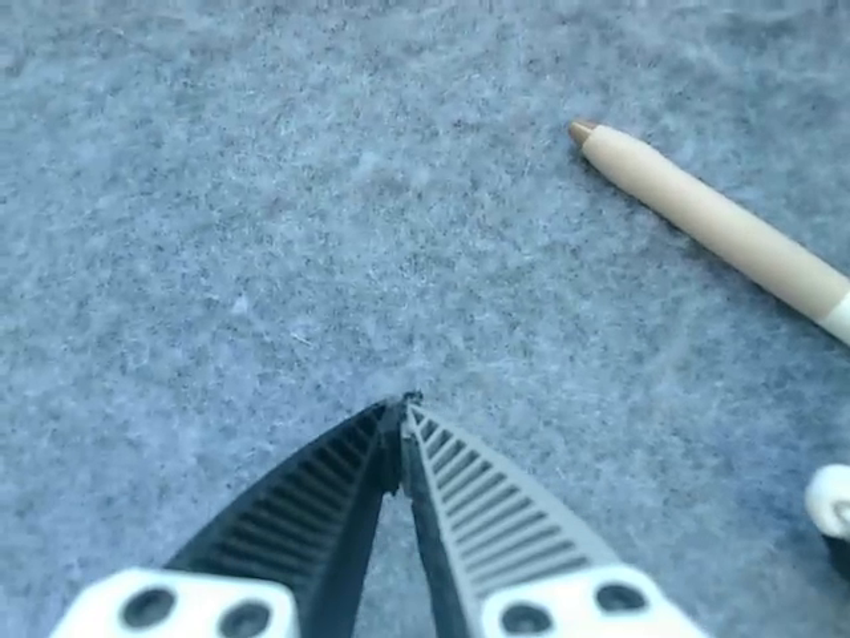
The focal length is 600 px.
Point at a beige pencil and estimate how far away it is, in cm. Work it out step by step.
Position in the image: (717, 221)
Edge pixels: (703, 244), (732, 202)
Span in the image = sqrt((732 - 703)**2 + (244 - 202)**2) = 51 px
True span ~ 1.1 cm
Depth = focal length * true span / span in the image = 600 * 1.1 / 51 = 12.9 cm
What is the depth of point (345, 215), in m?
0.155
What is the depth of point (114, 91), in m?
0.175
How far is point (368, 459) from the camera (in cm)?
10.6
